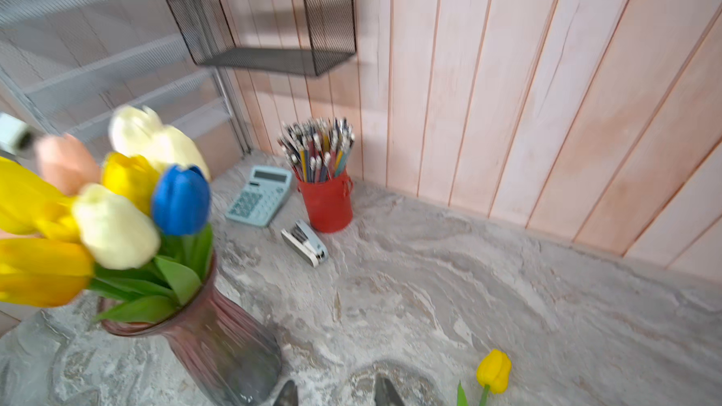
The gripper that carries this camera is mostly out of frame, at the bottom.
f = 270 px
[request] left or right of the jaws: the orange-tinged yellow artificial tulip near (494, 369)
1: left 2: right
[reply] 2
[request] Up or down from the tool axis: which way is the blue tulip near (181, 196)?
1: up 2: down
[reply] 1
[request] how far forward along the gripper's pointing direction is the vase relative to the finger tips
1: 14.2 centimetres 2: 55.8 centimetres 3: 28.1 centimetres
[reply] 1
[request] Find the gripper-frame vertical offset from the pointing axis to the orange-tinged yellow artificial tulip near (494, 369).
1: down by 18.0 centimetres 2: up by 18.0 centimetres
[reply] 1
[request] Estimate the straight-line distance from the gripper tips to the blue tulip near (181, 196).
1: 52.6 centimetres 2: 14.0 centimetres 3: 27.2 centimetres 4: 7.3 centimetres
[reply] 2
